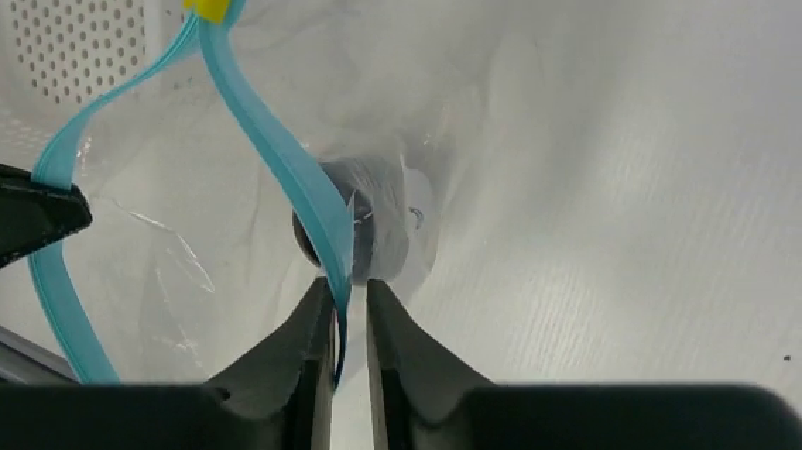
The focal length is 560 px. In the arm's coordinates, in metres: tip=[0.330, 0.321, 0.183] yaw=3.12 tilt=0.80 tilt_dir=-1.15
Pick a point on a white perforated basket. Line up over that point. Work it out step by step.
White perforated basket: pixel (26, 17)
Spot straight below the gripper: (476, 207)
Error right in the picture ≈ -0.321 m
Error up in the picture ≈ 0.124 m
Picture right, in the arm's axes = (cos(yaw), sin(yaw)) = (cos(3.12), sin(3.12)) = (-1.000, 0.022)
Picture up, in the arm's axes = (-sin(yaw), cos(yaw)) = (-0.022, -1.000)
Move = error right × picture right + error up × picture up = -0.321 × (-1.000, 0.022) + 0.124 × (-0.022, -1.000) = (0.318, -0.131) m
Goal = tip + move = (0.330, 0.321) + (0.318, -0.131) = (0.648, 0.190) m
Distance to move = √(0.318² + (-0.131)²) = 0.344 m
Lined up before moving (within 0.02 m)? 0.344 ≥ 0.02, so no
